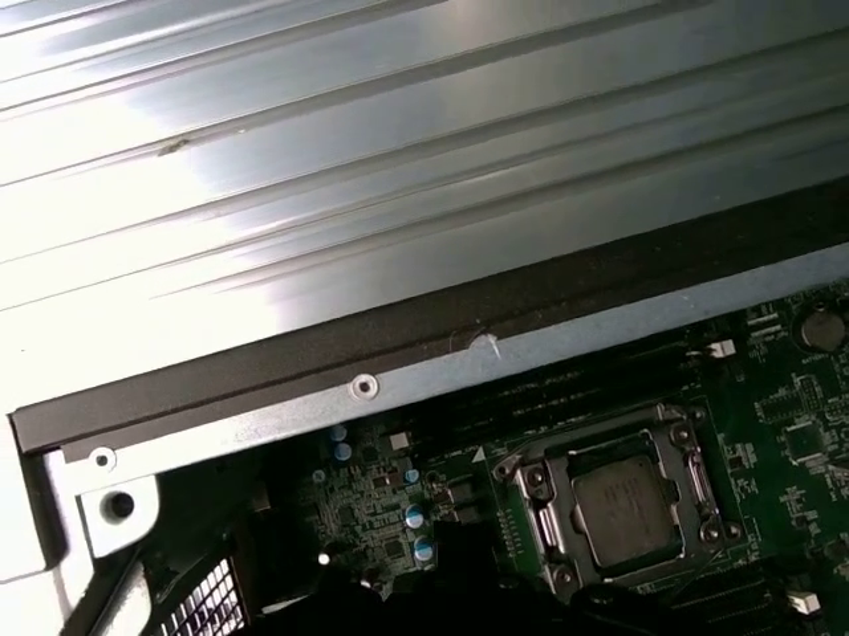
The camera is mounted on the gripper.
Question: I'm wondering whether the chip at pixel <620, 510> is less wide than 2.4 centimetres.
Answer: No.

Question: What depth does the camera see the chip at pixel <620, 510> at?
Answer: Approximately 23.3 centimetres.

